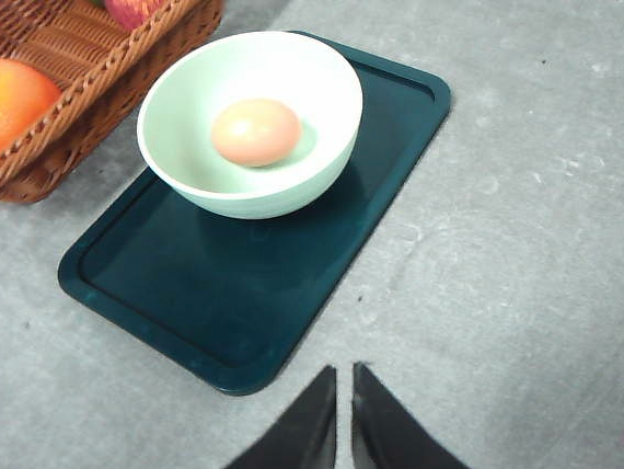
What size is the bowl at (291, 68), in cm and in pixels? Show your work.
Real size ≈ 12.9 cm
Edges: (143, 101), (354, 143)
Size in the image = √((354 - 143)² + (143 - 101)²) = 215 px
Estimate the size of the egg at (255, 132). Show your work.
Real size ≈ 5.7 cm
Edges: (211, 132), (300, 132)
Size in the image = 300 - 211 = 89 px
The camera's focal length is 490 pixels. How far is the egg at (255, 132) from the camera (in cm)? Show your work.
Distance from the camera = focal length × real size / size in the image = 490 × 5.7 / 89 = 31.4 cm
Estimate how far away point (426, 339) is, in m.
0.28
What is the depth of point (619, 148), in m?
0.34
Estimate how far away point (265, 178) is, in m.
0.34
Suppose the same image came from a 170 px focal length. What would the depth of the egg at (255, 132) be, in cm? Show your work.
Distance from the camera = focal length × real size / size in the image = 170 × 5.7 / 89 = 10.9 cm
